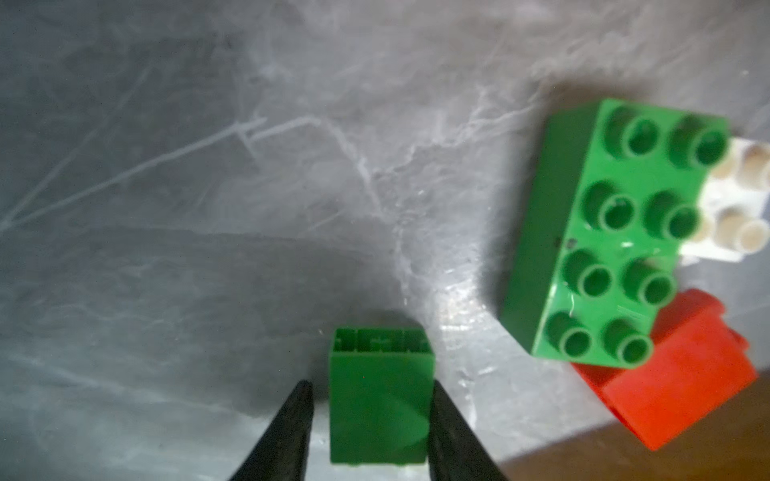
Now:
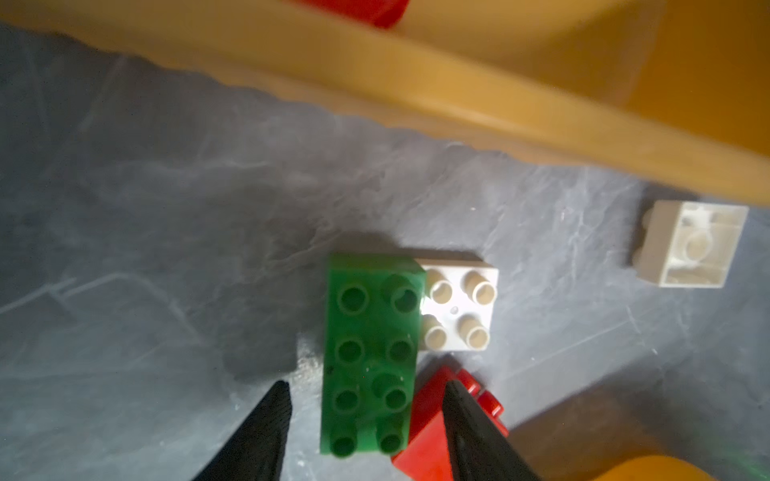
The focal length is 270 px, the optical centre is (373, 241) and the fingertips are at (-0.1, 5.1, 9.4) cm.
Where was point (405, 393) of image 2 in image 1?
[671, 284]
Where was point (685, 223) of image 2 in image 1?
out of view
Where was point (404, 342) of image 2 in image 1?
[693, 211]
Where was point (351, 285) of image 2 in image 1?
[645, 116]
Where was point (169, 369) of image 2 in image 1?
[343, 244]
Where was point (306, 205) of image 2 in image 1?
[534, 49]
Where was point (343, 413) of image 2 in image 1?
[589, 299]
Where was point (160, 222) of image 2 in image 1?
[364, 56]
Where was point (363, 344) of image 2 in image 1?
[637, 204]
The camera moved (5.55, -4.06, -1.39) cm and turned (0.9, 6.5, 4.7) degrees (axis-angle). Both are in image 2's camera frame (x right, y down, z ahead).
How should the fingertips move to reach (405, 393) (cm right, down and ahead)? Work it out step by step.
Same point in image 1: (671, 284)
Lens distortion: small
With the camera's turn undone = (671, 284) rotated by (-0.9, -6.5, -4.7) degrees = (613, 263)
Disparity in x = 613 − 405 = 208 px
Pixels from centre = 613 − 373 = 240 px
Depth = (focal length × move right − pixels from centre × move ahead) / disparity = (270 × 5.55 − 240 × (-1.39)) / 208 = (1498.5 − (-333.6)) / 208 = 1832.1 / 208 = 8.8 cm
Right of the camera ≈ 1.0 cm
Down from the camera ≈ 4.6 cm
Offset = (right, down, depth) − fingertips = (1.0, 4.6, 8.8) − (-0.1, 5.1, 9.4) = (1.1, -0.5, -0.6) cm
If I closed now, would that point be between the fingertips? yes
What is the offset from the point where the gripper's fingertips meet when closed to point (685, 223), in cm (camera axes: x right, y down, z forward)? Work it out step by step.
Same point in image 1: out of view, so can't triangulate
Estimated depth ≈ 10.3 cm
Right of the camera = (x − centre x) × depth / focal length = (685 − 373) × 10.3 / 270 = 11.9 cm
Down from the camera = (y − centre y) × depth / focal length = (223 − 241) × 10.3 / 270 = -0.7 cm
Offset = (right, down, depth) − fingertips = (11.9, -0.7, 10.3) − (-0.1, 5.1, 9.4) = (12.0, -5.8, 0.9) cm
If I closed now, would that point be between the fingertips? no
